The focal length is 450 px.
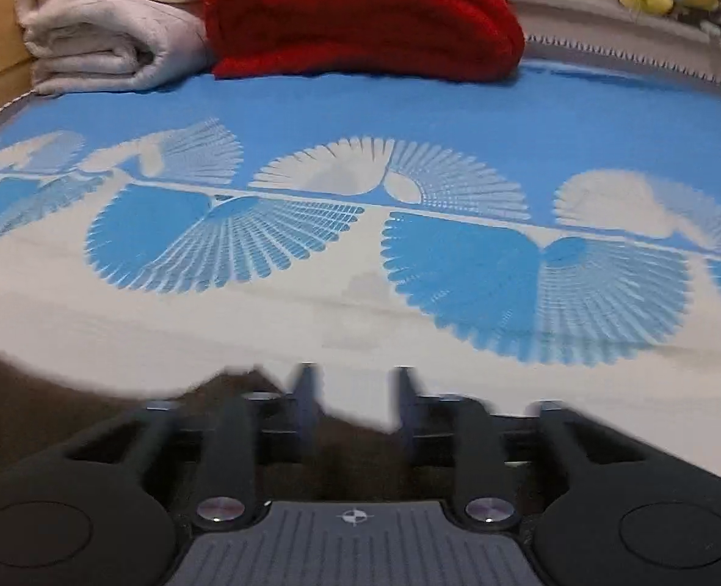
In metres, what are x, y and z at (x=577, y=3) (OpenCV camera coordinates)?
(0.607, -0.794, 0.974)

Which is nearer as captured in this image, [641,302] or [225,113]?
[641,302]

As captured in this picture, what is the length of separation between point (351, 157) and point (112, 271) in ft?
0.956

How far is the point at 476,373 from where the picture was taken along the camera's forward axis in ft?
0.898

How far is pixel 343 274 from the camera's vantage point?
1.149 feet

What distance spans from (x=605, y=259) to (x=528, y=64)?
0.687 m

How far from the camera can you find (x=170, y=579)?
0.142 feet

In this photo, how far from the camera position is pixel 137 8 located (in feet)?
2.353

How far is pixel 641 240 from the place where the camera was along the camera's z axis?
0.372 m

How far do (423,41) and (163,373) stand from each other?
69.5 cm

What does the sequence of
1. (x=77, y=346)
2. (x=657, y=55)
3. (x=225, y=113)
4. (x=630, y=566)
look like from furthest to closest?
(x=657, y=55) → (x=225, y=113) → (x=77, y=346) → (x=630, y=566)

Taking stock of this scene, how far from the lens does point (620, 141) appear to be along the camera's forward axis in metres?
0.548

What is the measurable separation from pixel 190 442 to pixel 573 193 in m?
0.460

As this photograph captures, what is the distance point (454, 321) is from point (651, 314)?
16.0 cm

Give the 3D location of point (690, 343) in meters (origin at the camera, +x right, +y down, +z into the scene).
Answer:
(0.247, 0.041, 0.275)

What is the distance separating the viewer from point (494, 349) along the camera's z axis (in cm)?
28.8

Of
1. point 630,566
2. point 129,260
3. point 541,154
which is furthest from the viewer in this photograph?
point 541,154

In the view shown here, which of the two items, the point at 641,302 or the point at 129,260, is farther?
the point at 129,260

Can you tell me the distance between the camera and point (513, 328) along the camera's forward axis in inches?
11.83

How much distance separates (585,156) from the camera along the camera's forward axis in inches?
19.95

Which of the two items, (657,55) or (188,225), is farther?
(657,55)

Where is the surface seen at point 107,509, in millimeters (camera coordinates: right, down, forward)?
(-36, 32, 53)

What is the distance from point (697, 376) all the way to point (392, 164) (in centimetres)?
37.2
